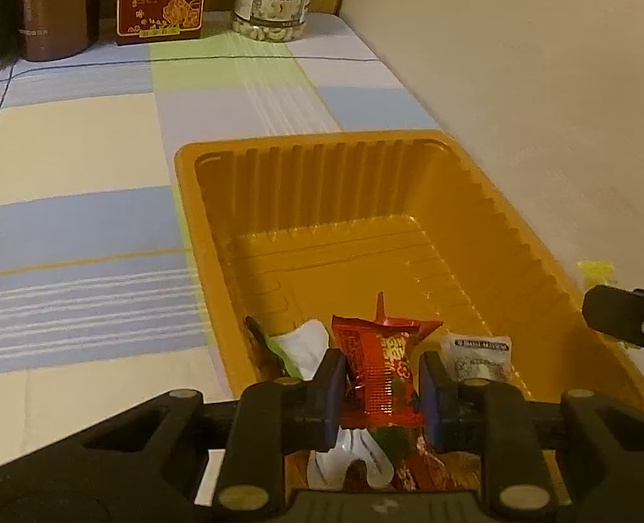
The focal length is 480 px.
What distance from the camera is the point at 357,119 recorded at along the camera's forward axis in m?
0.48

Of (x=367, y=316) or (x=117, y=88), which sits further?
(x=117, y=88)

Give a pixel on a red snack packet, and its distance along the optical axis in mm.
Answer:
(385, 370), 149 mm

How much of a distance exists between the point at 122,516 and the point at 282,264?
276 mm

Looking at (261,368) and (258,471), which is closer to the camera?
(258,471)

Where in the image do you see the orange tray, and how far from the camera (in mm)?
(295,159), 322 mm

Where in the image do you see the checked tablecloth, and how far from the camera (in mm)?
(75, 145), 376 mm

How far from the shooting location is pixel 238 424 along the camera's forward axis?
3.37 inches

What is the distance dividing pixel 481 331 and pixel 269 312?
0.480 feet

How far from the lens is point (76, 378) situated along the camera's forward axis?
0.810ft

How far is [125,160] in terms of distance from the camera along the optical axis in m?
0.37

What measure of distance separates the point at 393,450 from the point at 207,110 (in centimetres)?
35.4

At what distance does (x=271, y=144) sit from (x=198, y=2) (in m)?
0.32

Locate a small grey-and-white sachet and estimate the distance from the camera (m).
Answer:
[477,358], 0.275 m

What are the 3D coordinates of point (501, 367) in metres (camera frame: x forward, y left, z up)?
(0.272, -0.108, -0.065)

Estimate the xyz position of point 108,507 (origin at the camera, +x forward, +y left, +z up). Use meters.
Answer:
(0.057, 0.031, -0.035)

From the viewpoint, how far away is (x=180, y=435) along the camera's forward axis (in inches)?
3.21

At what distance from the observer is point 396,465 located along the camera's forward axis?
0.22 meters

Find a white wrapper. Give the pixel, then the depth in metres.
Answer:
[303,345], 0.278 metres

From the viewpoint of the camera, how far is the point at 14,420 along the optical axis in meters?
0.22

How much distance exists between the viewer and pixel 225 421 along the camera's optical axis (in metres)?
0.10

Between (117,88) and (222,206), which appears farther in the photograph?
(117,88)
